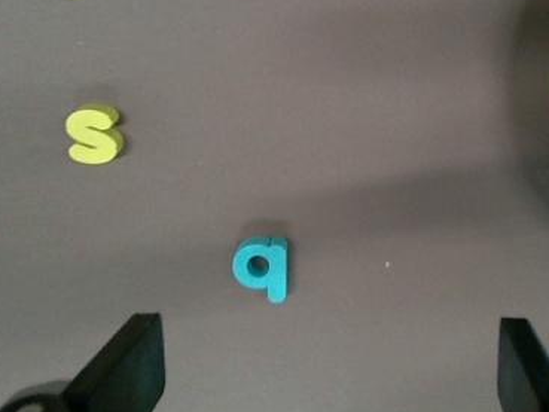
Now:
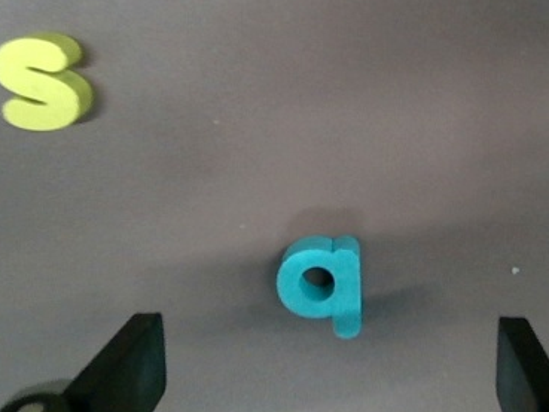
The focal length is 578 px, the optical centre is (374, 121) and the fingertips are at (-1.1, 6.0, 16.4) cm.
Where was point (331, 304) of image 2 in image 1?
[267, 280]
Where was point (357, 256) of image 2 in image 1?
[285, 250]
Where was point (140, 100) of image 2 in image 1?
[153, 146]
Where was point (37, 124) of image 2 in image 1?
[89, 159]
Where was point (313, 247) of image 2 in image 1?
[257, 243]
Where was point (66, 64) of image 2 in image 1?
[110, 125]
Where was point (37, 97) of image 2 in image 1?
[91, 143]
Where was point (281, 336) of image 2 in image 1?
[233, 299]
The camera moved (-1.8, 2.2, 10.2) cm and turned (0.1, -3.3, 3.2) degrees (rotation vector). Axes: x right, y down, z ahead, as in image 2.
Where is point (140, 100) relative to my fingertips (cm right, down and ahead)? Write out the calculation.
In image 1: (153, 146)
Lens distortion: small
Without the rotation = (153, 146) rotated by (-0.1, 3.3, -3.2) degrees = (192, 158)
Shift in y = 158 − 100 = 58 px
Pixels from centre = 158 − 121 = 37 px
Depth = (focal length × move down − pixels from centre × move ahead) ÷ shift = (578 × 2.2 − 37 × 10.2) ÷ 58 = (1271.6 − 377.4) ÷ 58 = 894.2 ÷ 58 = 15.4 cm
Right of the camera = (x − centre x) × depth ÷ focal length = (140 − 374) × 15.4 ÷ 578 = -6.2 cm
Down from the camera = (y − centre y) × depth ÷ focal length = (100 − 121) × 15.4 ÷ 578 = -0.6 cm
Offset = (right, down, depth) − fingertips = (-6.2, -0.6, 15.4) − (-1.1, 6.0, 16.4) = (-5.1, -6.6, -1.0) cm
Would the fingertips close on that exact spot? no
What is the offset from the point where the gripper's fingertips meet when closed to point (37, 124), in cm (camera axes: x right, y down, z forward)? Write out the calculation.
In image 1: (89, 159)
Lens distortion: small
Without the rotation = (89, 159) rotated by (-0.1, 3.3, -3.2) degrees = (132, 174)
Shift in x = 132 − 37 = 95 px
Pixels from centre = 132 − 374 = -242 px
Depth = (focal length × move right − pixels from centre × move ahead) ÷ shift = (578 × (-1.8) − (-242) × 10.2) ÷ 95 = (-1040.4 − (-2468.4)) ÷ 95 = 1428 ÷ 95 = 15.0 cm
Right of the camera = (x − centre x) × depth ÷ focal length = (37 − 374) × 15.0 ÷ 578 = -8.7 cm
Down from the camera = (y − centre y) × depth ÷ focal length = (124 − 121) × 15.0 ÷ 578 = 0.1 cm
Offset = (right, down, depth) − fingertips = (-8.7, 0.1, 15.0) − (-1.1, 6.0, 16.4) = (-7.6, -5.9, -1.4) cm
Would the fingertips close on that exact spot? no
